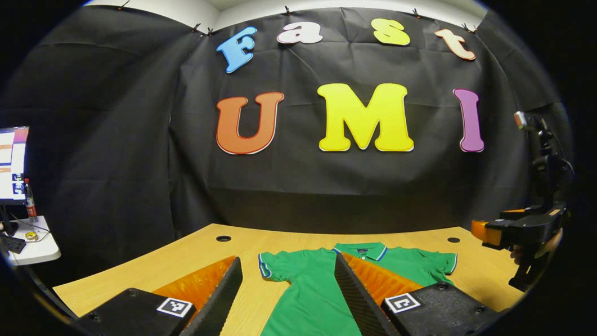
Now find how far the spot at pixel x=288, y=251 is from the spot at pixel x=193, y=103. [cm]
About 84.2 centimetres apart.

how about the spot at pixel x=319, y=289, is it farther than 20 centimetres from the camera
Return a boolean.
true

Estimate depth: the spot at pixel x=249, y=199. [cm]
Roughly 67.4 centimetres from the viewpoint.

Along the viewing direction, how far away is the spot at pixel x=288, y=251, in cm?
48.3 centimetres from the camera.

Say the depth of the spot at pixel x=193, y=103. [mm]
It's 723 millimetres away.

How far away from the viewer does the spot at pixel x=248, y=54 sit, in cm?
I'd estimate 74.1 centimetres.

